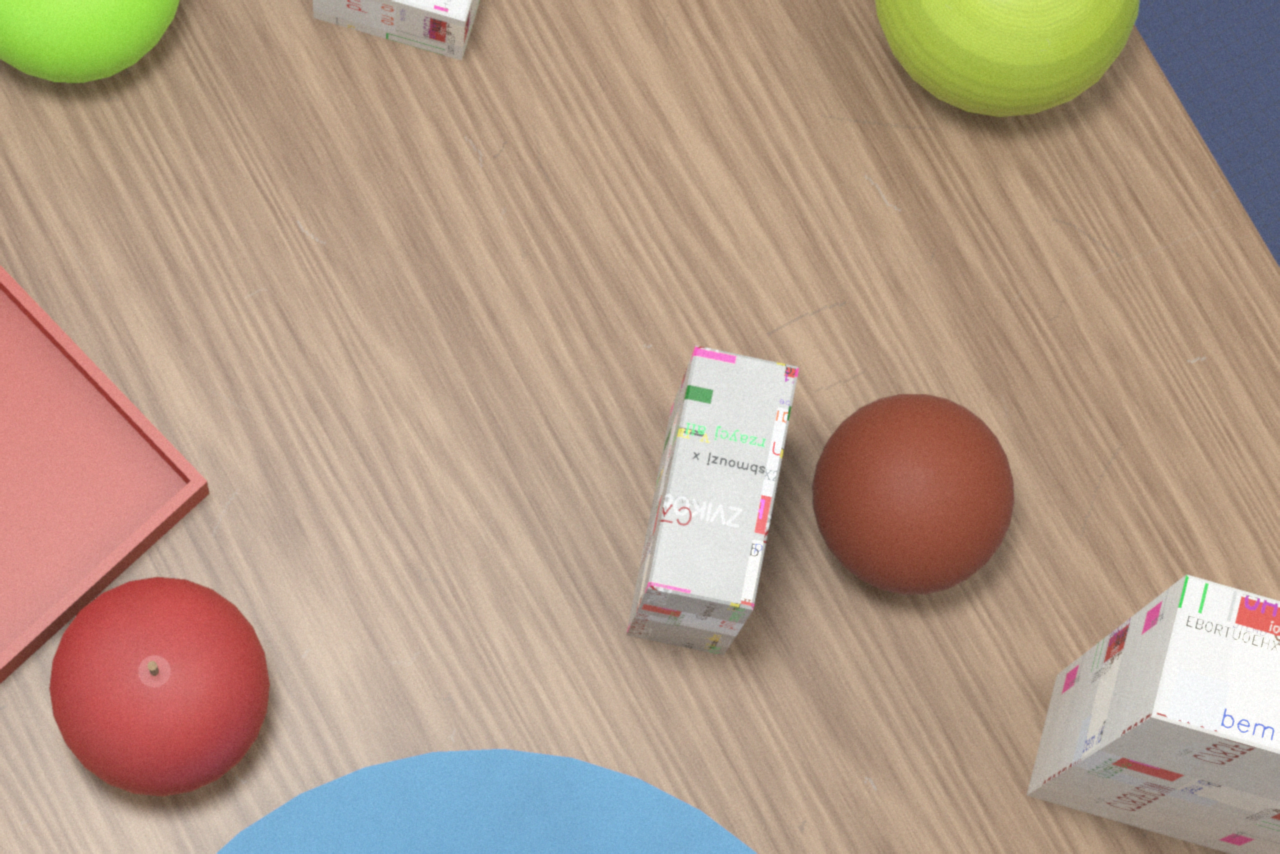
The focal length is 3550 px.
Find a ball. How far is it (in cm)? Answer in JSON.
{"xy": [913, 493], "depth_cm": 97.2}
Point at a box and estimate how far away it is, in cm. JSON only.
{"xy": [712, 501], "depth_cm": 94.2}
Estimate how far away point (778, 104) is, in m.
1.05
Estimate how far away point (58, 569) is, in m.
1.00
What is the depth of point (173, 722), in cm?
94.7
